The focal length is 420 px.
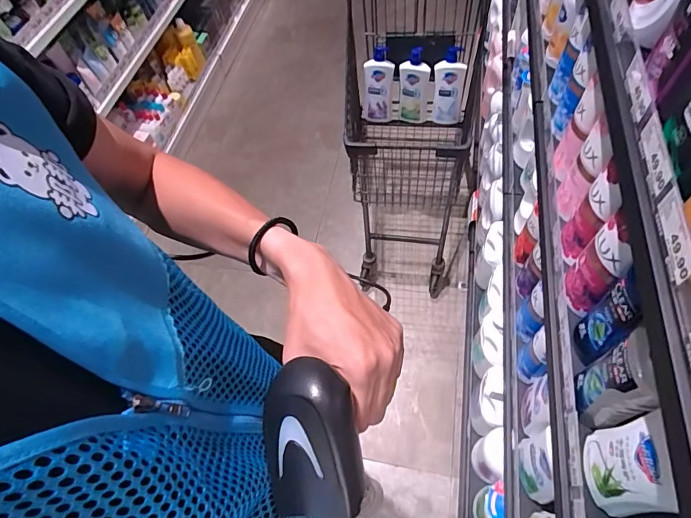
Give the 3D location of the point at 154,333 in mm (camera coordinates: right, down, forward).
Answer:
(-124, 49, 280)

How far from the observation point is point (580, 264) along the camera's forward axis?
0.640 m

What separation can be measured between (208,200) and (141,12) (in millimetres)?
1970

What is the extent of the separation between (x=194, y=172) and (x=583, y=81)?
0.696m

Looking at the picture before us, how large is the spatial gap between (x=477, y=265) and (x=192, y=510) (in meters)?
1.303

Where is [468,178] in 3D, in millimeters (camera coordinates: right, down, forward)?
(555, -362, 1873)

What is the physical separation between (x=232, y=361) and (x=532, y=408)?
0.703 meters

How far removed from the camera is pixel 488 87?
1.782 metres

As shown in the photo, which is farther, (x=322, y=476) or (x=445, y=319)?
(x=445, y=319)

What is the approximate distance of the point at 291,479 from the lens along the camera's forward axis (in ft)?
0.903

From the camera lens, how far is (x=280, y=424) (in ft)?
0.924

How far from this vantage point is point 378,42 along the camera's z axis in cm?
137.5

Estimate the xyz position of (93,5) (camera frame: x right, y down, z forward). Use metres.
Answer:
(-1.028, -1.036, 1.749)

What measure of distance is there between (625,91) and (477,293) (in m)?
0.995

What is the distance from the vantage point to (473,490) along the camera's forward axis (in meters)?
1.155

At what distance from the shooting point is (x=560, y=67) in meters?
0.881

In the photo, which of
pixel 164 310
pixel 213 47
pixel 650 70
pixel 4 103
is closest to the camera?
pixel 4 103

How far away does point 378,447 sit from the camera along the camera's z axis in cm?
137.1

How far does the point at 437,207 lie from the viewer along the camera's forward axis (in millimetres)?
1752

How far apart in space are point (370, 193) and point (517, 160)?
46.1 cm

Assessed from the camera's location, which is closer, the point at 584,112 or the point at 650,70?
the point at 650,70

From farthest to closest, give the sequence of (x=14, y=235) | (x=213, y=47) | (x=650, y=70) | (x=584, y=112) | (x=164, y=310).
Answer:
(x=213, y=47) > (x=584, y=112) > (x=650, y=70) > (x=164, y=310) > (x=14, y=235)

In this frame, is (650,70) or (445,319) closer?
(650,70)
